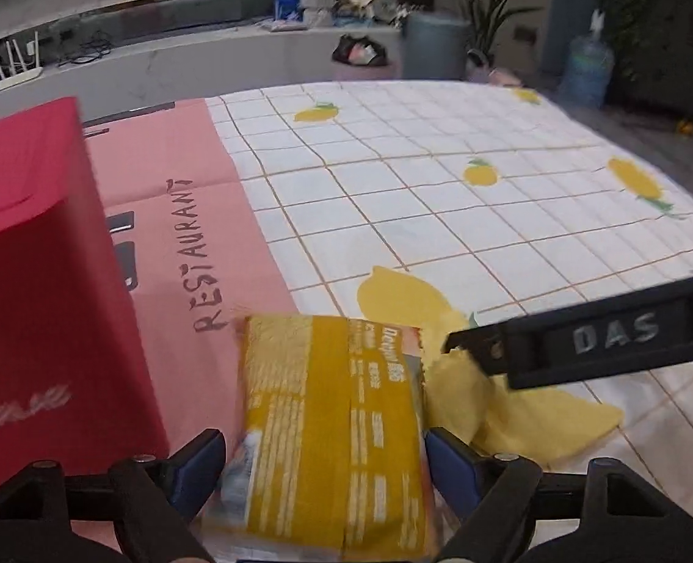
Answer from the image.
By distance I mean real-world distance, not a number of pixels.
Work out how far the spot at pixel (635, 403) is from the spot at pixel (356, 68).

The distance is about 133.5 cm.

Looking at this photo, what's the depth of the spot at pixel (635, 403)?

It's roughly 19.4 cm from the lens.

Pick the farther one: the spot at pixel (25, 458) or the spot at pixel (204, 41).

The farther one is the spot at pixel (204, 41).

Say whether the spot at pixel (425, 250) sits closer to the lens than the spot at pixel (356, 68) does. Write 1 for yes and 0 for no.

1

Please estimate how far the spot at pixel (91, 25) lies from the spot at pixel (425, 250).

roughly 179.2 cm

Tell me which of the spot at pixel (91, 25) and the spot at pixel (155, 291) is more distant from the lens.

The spot at pixel (91, 25) is deeper.

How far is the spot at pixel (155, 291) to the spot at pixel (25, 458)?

Best guess: 12.9 cm.

